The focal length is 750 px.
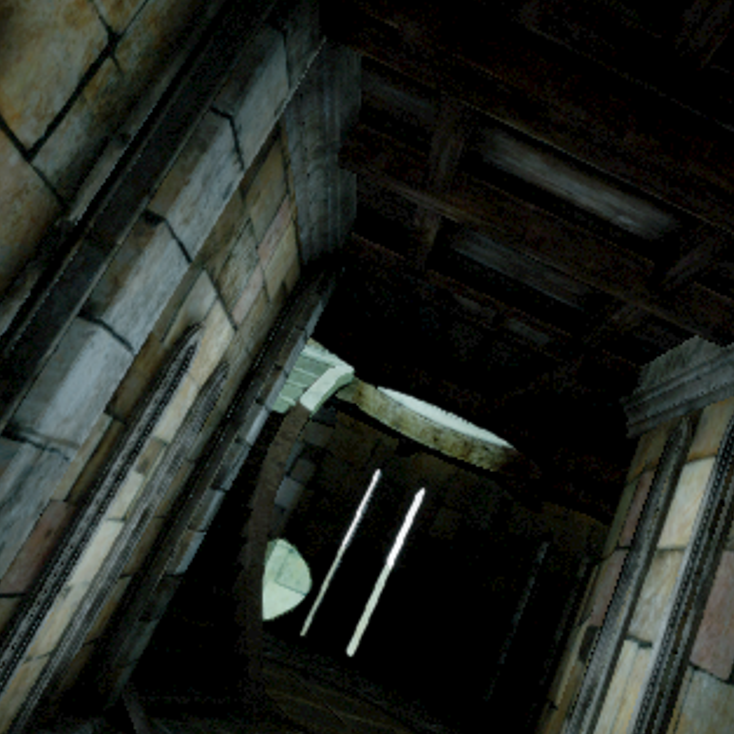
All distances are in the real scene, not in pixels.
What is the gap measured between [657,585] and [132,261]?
376cm

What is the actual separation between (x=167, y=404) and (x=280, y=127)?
1.66 metres

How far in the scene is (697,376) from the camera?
524 cm

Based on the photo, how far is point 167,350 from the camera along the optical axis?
13.6ft

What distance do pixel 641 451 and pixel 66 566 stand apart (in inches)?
175

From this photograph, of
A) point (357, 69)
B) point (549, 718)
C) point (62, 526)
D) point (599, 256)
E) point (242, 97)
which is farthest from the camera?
point (549, 718)

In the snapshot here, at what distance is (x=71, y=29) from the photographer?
2169 millimetres

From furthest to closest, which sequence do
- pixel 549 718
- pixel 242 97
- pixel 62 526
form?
1. pixel 549 718
2. pixel 62 526
3. pixel 242 97

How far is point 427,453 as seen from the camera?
593 inches

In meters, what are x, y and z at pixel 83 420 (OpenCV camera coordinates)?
(-1.02, 0.20, 2.98)

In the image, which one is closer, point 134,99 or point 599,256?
point 134,99

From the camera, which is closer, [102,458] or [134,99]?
[134,99]

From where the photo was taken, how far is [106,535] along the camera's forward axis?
15.4 ft

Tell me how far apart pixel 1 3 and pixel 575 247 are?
3.63 metres

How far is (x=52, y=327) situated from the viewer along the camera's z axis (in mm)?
2668

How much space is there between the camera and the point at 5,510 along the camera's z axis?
273 centimetres

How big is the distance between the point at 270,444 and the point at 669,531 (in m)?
6.36

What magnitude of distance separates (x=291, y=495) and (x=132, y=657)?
8.68 meters

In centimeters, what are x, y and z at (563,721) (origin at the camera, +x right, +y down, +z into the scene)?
(143, 253, 527)

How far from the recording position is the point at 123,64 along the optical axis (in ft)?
8.14

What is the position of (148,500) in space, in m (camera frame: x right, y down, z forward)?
(-1.32, 0.83, 5.01)

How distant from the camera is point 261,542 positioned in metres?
9.28
